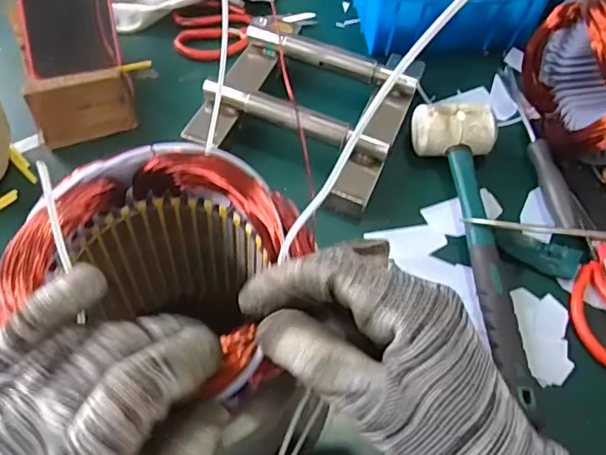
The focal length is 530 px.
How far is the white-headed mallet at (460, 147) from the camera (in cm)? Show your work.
Edges: (487, 104), (536, 428)
Real size ≈ 26.6 cm
Size in the image = √((536 - 487)² + (428 - 104)²) = 328 px
Distance from the camera = focal length · real size / size in the image = 530 · 26.6 / 328 = 43.0 cm
